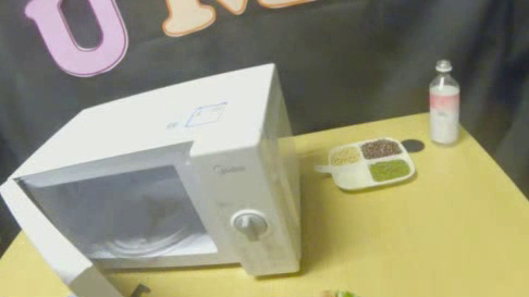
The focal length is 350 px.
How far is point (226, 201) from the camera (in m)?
0.401
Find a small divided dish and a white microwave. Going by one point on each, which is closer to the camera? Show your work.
Small divided dish: at (370, 163), depth: about 65.7 cm
White microwave: at (200, 155), depth: about 36.3 cm
Comparison: 36.3 < 65.7
Closer: white microwave
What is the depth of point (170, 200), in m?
0.636
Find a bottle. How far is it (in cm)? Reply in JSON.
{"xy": [443, 101], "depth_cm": 61.6}
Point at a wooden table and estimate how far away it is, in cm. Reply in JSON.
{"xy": [460, 254], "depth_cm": 44.0}
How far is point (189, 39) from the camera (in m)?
0.690
